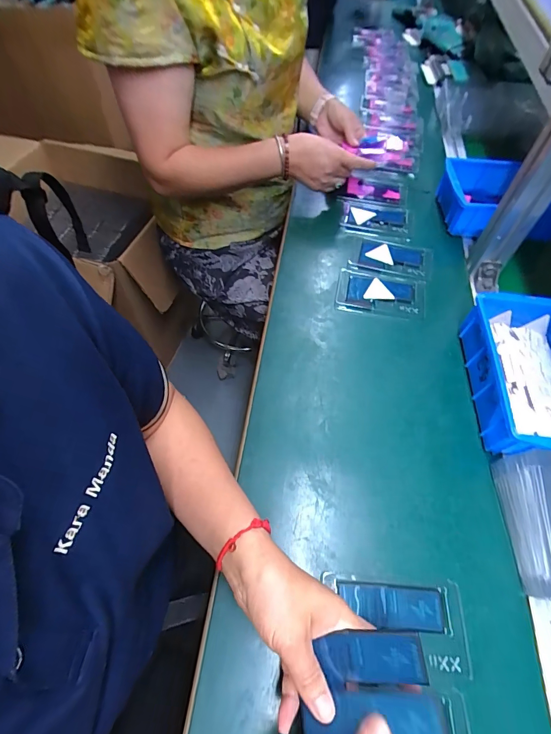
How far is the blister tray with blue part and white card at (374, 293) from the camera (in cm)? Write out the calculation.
Opposite edges: (337, 288), (424, 302)
Actual size ≈ 13.2 cm
Apparent size = √((424 - 337)² + (302 - 288)²) = 88 px
Focal length ≈ 370 px
Depth = focal length × actual size / apparent size = 370 × 13.2 / 88 = 55.5 cm
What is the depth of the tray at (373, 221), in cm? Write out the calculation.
Opposite edges: (341, 215), (407, 224)
Actual size ≈ 11.5 cm
Apparent size = √((407 - 341)² + (224 - 215)²) = 67 px
Depth = focal length × actual size / apparent size = 370 × 11.5 / 67 = 63.5 cm
